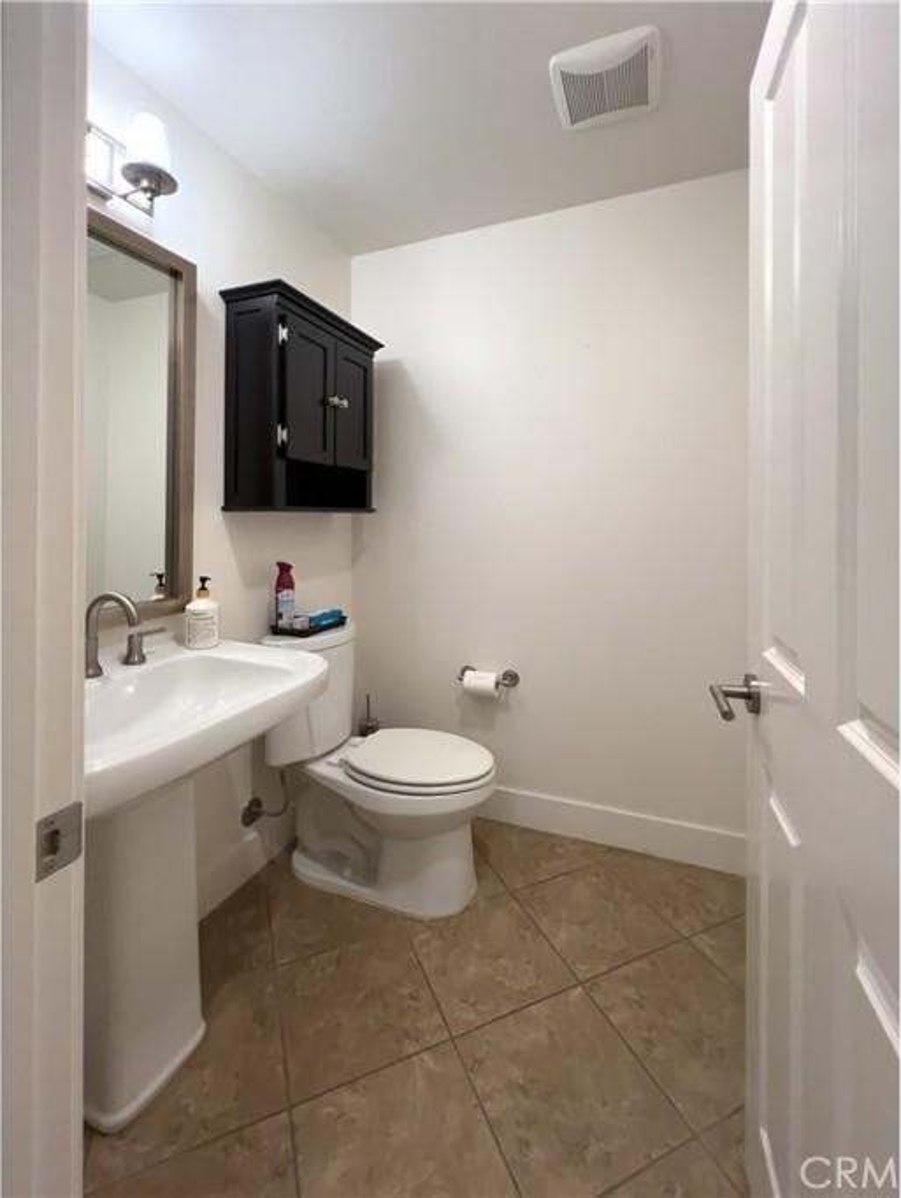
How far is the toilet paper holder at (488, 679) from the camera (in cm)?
202.3
